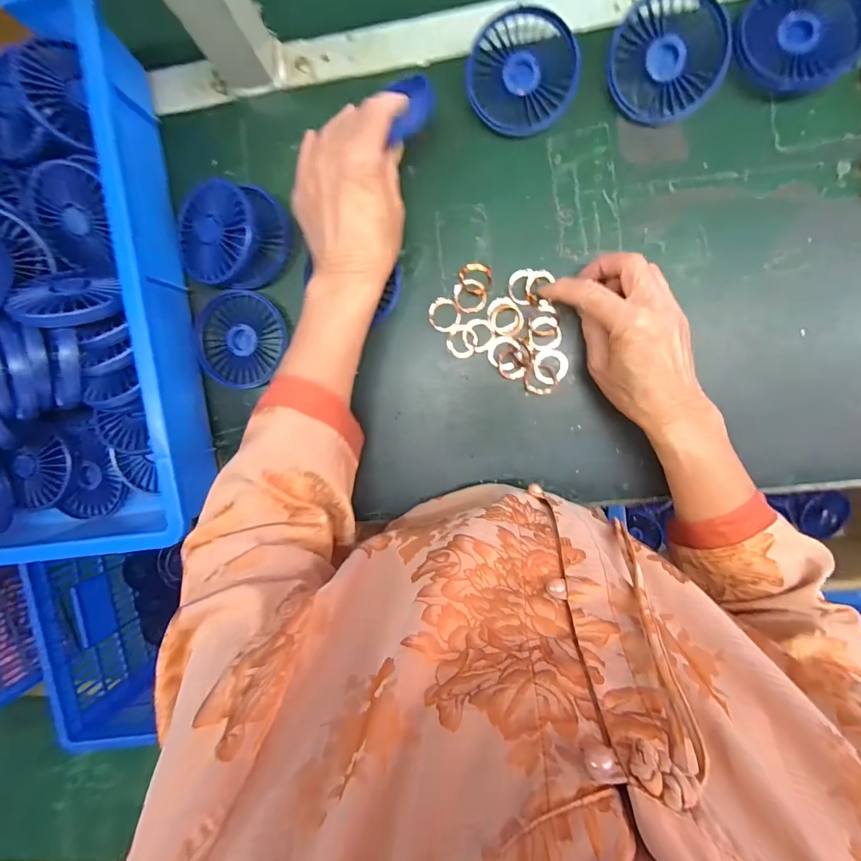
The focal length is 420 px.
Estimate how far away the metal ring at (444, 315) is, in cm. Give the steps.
Edges: (444, 297), (444, 333)
Physical span ≈ 3.2 cm
Apparent span = 333 − 297 = 36 px
Depth = focal length × physical span ÷ apparent span = 420 × 3.2 ÷ 36 = 37.3 cm
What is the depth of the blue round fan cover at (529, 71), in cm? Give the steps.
Edges: (522, 5), (522, 137)
Physical span ≈ 10.9 cm
Apparent span = 137 − 5 = 132 px
Depth = focal length × physical span ÷ apparent span = 420 × 10.9 ÷ 132 = 34.7 cm
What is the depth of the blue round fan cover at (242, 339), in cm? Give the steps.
Edges: (242, 290), (242, 389)
Physical span ≈ 9.4 cm
Apparent span = 389 − 290 = 99 px
Depth = focal length × physical span ÷ apparent span = 420 × 9.4 ÷ 99 = 39.9 cm
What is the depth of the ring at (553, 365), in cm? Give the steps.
Edges: (550, 349), (550, 385)
Physical span ≈ 3.2 cm
Apparent span = 385 − 349 = 36 px
Depth = focal length × physical span ÷ apparent span = 420 × 3.2 ÷ 36 = 37.3 cm
